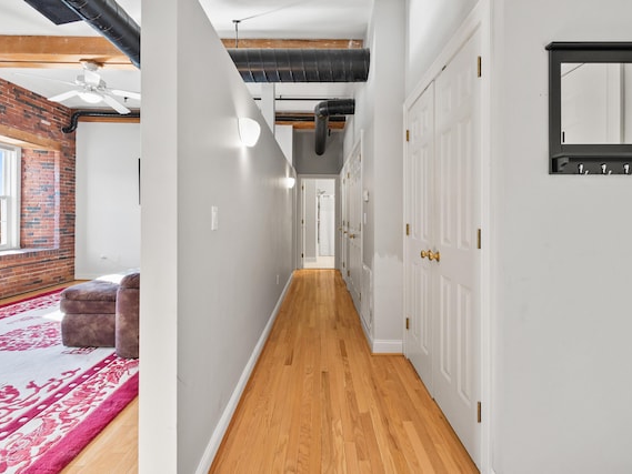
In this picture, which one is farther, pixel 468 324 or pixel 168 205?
pixel 468 324

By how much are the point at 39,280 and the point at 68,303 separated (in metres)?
3.58

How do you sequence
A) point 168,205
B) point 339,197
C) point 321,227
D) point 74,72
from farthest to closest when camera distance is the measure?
1. point 321,227
2. point 339,197
3. point 74,72
4. point 168,205

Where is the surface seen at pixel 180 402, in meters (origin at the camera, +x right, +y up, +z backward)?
(-0.52, -0.63, -1.26)

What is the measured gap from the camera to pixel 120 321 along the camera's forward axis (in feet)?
9.07

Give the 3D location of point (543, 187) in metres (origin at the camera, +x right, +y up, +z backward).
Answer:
(0.93, 0.20, -1.33)

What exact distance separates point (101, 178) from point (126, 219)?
92 cm

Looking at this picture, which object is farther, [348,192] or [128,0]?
[348,192]

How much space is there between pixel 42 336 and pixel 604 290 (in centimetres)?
444

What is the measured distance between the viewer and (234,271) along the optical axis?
2.14 metres

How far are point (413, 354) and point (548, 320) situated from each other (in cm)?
149

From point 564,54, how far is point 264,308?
2.92m

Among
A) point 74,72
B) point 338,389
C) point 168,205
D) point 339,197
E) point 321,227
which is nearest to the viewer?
point 168,205

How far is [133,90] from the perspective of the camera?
576 cm

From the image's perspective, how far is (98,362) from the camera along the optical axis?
2.74 meters

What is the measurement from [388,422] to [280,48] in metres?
4.00

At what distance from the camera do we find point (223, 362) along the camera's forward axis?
1868 millimetres

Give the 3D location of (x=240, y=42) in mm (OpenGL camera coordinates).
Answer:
(-929, 2402, -4068)

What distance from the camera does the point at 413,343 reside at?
106 inches

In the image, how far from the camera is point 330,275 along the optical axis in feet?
24.0

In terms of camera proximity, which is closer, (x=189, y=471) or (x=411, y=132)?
(x=189, y=471)

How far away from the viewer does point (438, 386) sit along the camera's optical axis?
2.12 metres

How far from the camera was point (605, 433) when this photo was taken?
4.37 feet
